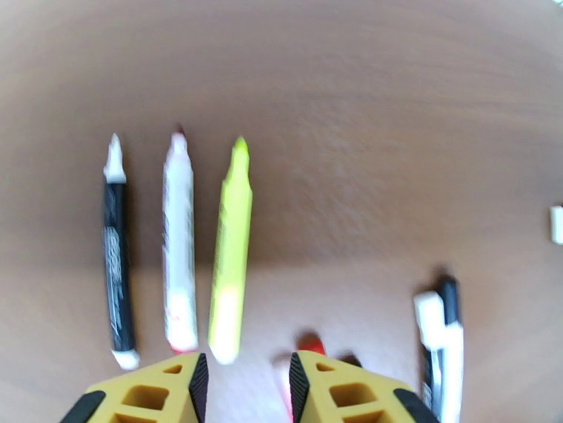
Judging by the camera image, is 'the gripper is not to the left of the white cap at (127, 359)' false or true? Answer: true
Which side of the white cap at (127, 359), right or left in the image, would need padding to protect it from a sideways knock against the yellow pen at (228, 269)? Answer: right
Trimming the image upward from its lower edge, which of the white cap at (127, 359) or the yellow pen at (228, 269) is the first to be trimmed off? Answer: the white cap
